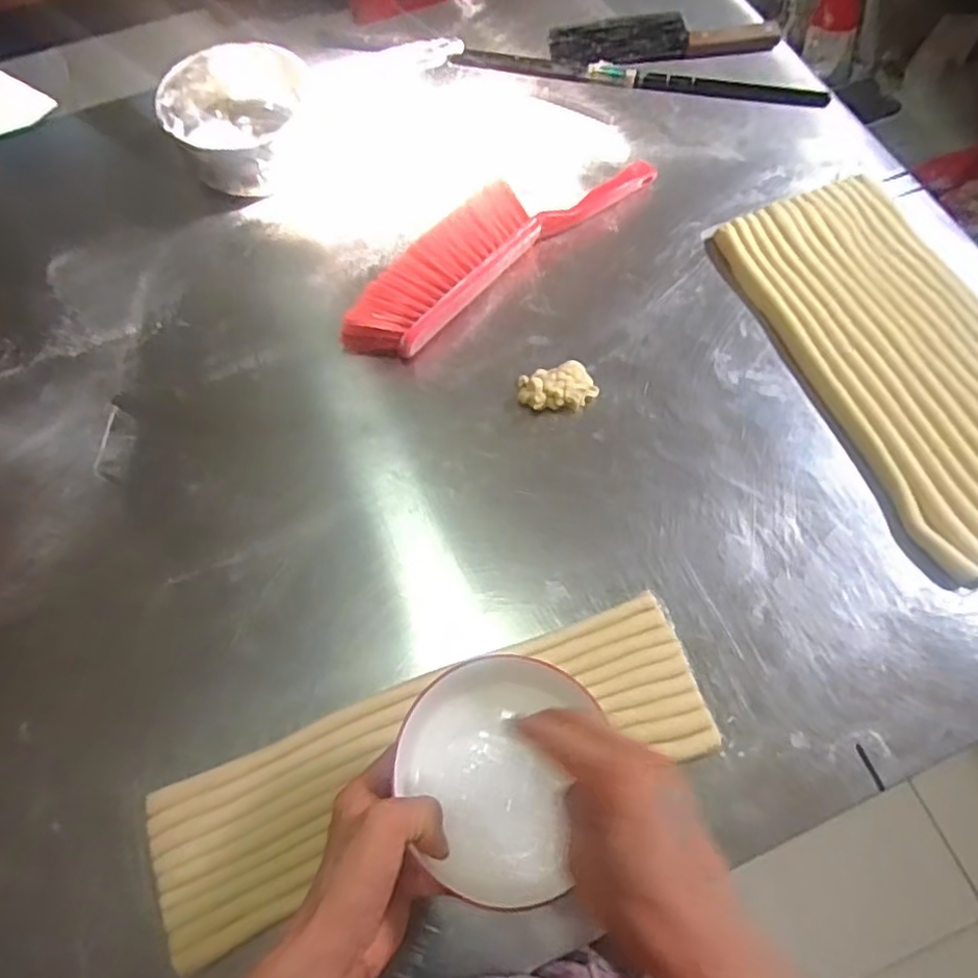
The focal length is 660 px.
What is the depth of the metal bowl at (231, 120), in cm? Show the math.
Edge pixels: (231, 42), (231, 196)
Physical size across the view: about 17.7 cm
Apparent size = 196 - 42 = 154 px
Depth = focal length * physical size / apparent size = 660 * 17.7 / 154 = 75.9 cm
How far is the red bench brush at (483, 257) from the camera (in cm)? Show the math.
Edge pixels: (372, 354), (635, 162)
Physical size across the view: about 34.5 cm
Apparent size = sqrt((635 - 372)^2 + (354 - 162)^2) = 326 px
Depth = focal length * physical size / apparent size = 660 * 34.5 / 326 = 69.8 cm
